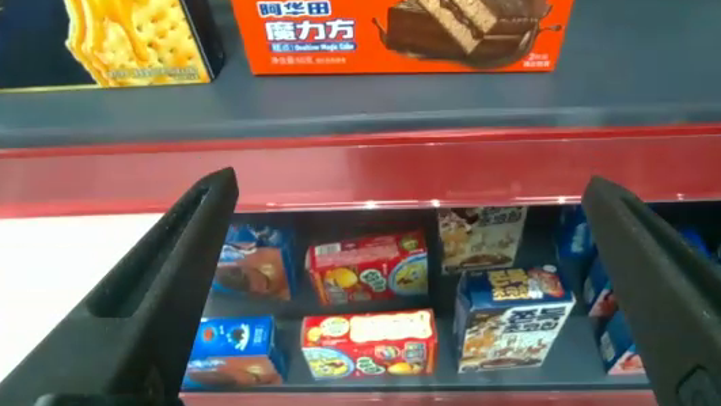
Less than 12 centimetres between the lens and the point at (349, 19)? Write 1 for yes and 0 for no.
0
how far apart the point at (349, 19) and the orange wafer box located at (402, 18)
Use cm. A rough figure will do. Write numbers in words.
three centimetres
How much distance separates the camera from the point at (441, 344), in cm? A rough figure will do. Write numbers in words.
fifty-two centimetres
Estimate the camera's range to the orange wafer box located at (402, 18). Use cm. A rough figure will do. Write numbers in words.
twenty-two centimetres
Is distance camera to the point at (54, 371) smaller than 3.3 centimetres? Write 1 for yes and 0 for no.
0
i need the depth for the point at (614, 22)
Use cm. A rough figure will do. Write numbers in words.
twenty-six centimetres
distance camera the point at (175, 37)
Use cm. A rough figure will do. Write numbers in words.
twenty-four centimetres
